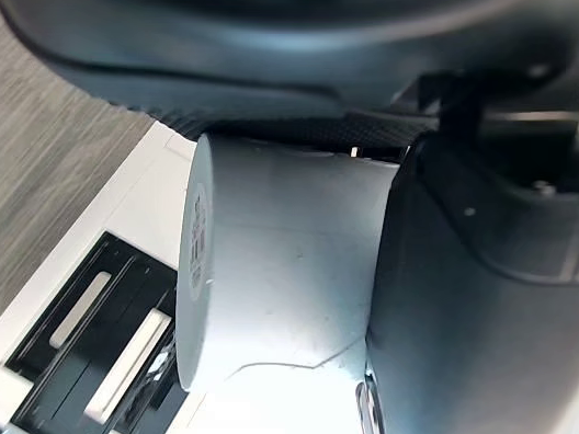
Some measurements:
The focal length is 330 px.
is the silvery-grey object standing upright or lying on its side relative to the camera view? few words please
on its side in the view
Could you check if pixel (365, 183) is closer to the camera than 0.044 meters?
nope
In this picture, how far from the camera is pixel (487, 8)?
0.040 meters
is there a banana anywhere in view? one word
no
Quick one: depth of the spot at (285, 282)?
0.073 meters
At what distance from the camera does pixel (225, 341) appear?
0.072 meters
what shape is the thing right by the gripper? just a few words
roughly a cylinder
